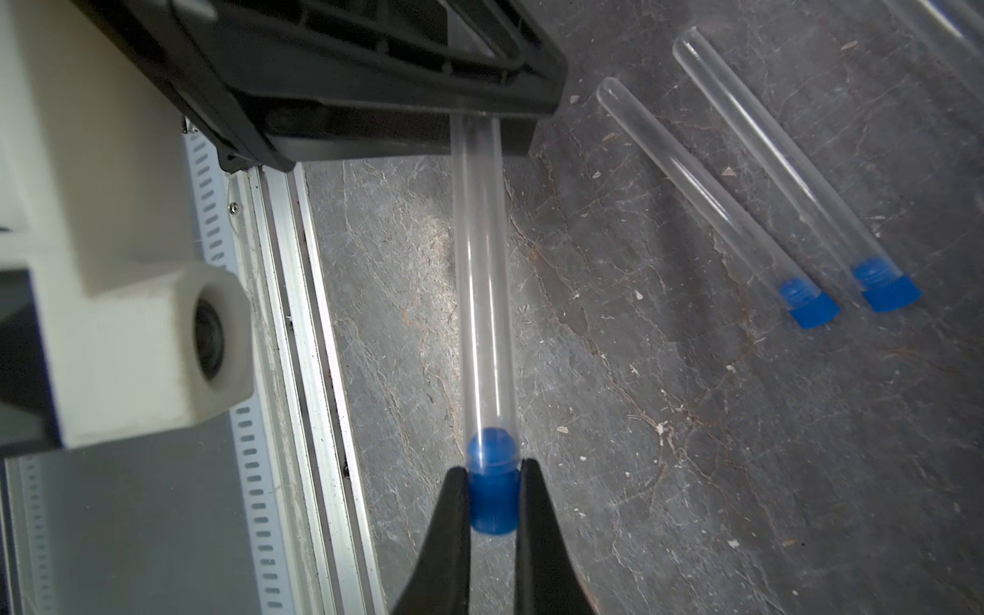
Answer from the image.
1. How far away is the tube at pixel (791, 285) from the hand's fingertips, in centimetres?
18.3 cm.
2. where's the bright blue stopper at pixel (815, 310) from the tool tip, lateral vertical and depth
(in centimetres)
15.6 cm right; 1.0 cm up; 8.2 cm forward.
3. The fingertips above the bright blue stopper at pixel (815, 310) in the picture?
No.
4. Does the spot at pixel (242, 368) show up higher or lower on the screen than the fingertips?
Higher.
